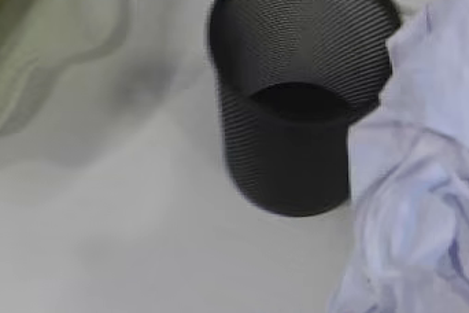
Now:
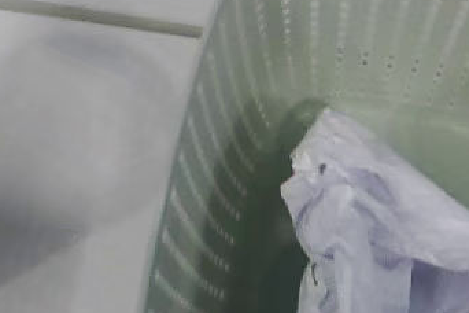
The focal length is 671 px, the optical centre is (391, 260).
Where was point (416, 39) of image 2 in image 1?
out of view
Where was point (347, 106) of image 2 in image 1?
out of view
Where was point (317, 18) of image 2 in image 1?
out of view
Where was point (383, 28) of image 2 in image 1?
out of view
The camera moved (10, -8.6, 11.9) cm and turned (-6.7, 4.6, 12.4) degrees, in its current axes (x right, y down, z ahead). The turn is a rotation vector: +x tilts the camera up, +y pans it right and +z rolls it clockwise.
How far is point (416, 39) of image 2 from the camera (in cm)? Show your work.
In image 1: out of view, so can't triangulate
Depth: about 25.6 cm
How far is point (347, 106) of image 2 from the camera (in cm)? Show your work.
In image 1: out of view, so can't triangulate
Depth: about 28.5 cm
